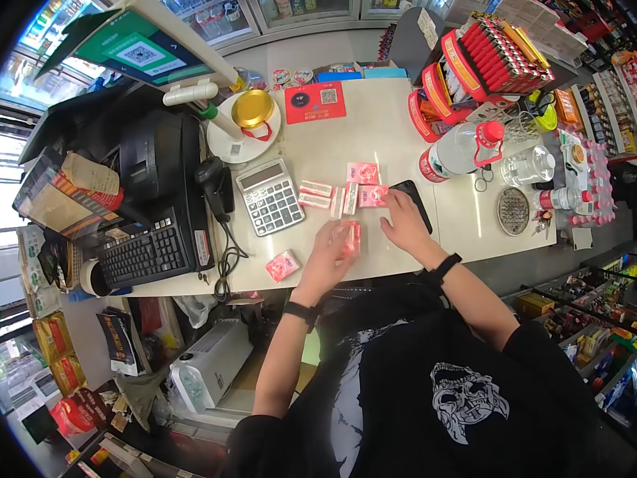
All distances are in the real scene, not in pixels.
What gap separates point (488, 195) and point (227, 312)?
1.51m

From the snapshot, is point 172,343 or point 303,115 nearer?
point 303,115

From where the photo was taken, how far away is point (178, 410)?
2.093ft

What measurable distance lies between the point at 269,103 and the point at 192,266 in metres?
0.46

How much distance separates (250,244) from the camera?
2.075ft

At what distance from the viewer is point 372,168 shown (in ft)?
1.88

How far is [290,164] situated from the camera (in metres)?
0.62

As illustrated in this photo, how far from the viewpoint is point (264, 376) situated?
37.9 cm

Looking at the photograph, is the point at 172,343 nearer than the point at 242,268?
No

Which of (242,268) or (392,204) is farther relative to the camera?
(242,268)

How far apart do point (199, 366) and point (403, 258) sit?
786 millimetres

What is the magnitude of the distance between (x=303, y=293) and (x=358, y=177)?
304 millimetres

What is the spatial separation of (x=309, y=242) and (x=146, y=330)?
91.2cm

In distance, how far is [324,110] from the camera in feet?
1.98

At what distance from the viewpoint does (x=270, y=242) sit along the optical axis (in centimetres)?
62.7

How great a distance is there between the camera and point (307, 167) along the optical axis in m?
0.61

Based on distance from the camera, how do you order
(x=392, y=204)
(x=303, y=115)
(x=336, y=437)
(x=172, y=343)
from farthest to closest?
(x=172, y=343), (x=303, y=115), (x=392, y=204), (x=336, y=437)

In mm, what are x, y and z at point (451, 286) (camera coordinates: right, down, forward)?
(237, 86, 388)

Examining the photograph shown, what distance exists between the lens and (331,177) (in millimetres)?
592

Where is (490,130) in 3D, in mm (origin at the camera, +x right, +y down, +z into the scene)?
(245, -159, 263)

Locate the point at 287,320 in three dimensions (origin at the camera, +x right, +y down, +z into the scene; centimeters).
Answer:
(-5.8, 15.0, 43.3)

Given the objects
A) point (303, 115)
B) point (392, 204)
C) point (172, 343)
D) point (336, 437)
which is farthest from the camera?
point (172, 343)

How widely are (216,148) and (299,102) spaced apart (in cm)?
26.0
